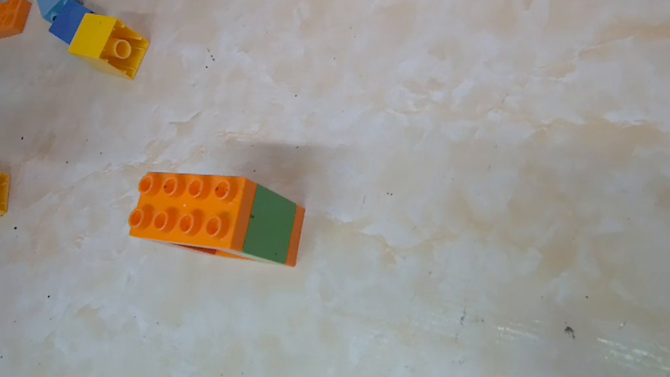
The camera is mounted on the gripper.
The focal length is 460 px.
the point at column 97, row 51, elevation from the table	2.8 cm
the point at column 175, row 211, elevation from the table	5.8 cm
